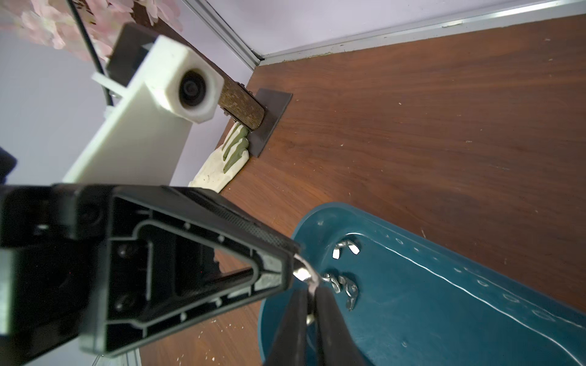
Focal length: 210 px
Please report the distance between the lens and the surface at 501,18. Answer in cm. 24.0 centimetres
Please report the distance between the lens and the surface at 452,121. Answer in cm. 23.2 centimetres
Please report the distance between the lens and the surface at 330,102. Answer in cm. 36.2 centimetres
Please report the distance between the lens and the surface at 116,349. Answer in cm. 8.3 centimetres
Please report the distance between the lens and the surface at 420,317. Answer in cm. 18.5 centimetres
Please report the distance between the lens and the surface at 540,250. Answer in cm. 15.9 centimetres
